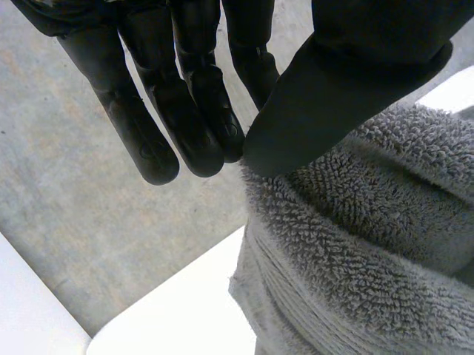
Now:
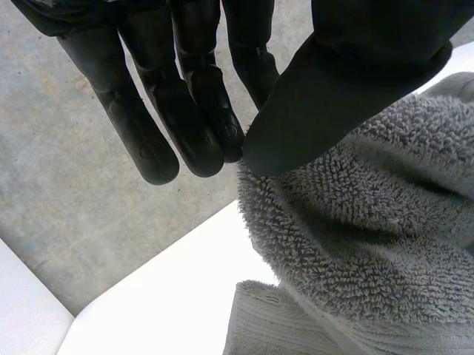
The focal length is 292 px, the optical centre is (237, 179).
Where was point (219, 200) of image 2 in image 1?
[235, 220]
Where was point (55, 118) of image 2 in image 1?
[77, 141]
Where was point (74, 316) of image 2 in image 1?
[91, 336]
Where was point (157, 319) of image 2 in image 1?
[175, 344]
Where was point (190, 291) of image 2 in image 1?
[209, 315]
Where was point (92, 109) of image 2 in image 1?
[112, 132]
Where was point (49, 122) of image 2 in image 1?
[71, 145]
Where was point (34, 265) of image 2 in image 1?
[54, 285]
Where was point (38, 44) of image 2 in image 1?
[63, 71]
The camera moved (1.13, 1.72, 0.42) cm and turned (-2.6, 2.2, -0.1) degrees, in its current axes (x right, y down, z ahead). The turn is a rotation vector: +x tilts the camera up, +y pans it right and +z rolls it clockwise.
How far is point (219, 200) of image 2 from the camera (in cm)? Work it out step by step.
In image 1: (235, 220)
Lens distortion: small
Corrected for the turn = (235, 220) rotated by (2.6, -2.2, 0.1) degrees = (224, 207)
Shift in y = 207 - 200 = 7 px, too small to triangulate
Depth ~ 72.5 cm
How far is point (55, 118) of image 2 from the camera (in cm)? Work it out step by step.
In image 1: (77, 141)
Lens distortion: small
Corrected for the turn = (77, 141) rotated by (2.6, -2.2, 0.1) degrees = (61, 126)
Shift in y = 126 - 118 = 8 px, too small to triangulate
Depth ~ 61.2 cm
